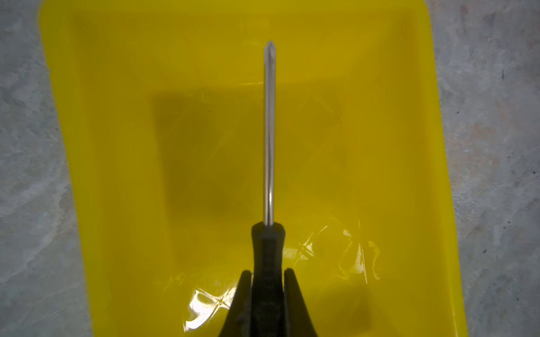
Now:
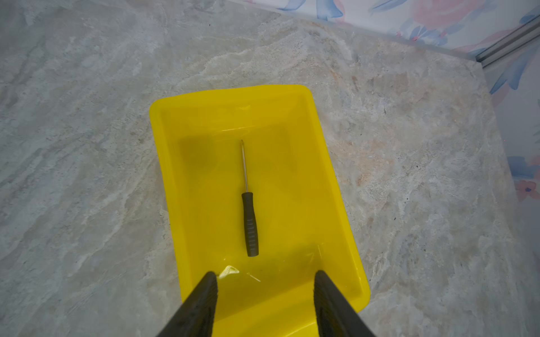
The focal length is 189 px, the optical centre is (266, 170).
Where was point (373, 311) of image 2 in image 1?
out of view
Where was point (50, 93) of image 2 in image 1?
out of view
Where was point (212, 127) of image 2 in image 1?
[212, 77]
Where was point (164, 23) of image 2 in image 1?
out of view
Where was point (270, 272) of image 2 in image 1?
hidden
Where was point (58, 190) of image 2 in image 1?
out of view
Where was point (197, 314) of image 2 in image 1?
on the gripper
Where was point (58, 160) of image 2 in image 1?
out of view
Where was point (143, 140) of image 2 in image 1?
hidden
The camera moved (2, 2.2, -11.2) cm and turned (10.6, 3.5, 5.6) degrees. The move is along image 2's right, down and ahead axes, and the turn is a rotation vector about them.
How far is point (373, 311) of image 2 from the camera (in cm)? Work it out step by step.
Match in image 1: out of view, so can't triangulate
Depth ~ 27.6 cm
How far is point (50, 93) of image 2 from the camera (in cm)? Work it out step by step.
Match in image 1: out of view, so can't triangulate
Depth ~ 23.7 cm
